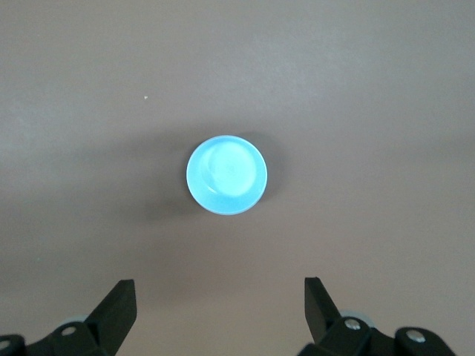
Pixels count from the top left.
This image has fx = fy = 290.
vertical error from the gripper's centerline to the light blue bowl near column 226, row 175, wrist view = 3.0 cm up
axial distance tip to the light blue bowl near column 226, row 175 = 31.3 cm
